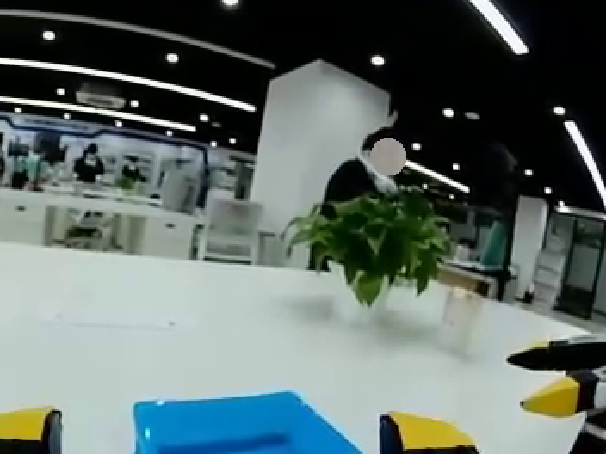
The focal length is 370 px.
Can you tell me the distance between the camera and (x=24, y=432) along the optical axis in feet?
0.21

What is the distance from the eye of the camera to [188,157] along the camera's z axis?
5.06m

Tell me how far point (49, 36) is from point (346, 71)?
11.112ft

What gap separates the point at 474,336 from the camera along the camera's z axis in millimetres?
906

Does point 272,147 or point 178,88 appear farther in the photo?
point 178,88

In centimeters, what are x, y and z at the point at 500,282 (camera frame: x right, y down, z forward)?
(110.5, 28.7, 178.0)

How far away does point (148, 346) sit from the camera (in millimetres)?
480

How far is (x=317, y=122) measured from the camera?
3.41 metres

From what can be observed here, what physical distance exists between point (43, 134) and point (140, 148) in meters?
1.57

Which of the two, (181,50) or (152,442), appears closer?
(152,442)

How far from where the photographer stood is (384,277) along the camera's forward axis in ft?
2.60

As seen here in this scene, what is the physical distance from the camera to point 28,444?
2.37 inches

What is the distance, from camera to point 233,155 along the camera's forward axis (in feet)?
17.29

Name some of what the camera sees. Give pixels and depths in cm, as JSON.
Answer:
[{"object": "blue open container", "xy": [241, 453], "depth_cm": 29.6}]

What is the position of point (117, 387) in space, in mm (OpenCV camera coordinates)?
(-207, 189, 350)

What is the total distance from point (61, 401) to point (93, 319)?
253 millimetres

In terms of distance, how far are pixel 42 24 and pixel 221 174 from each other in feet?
10.69

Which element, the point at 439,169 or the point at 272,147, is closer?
the point at 272,147
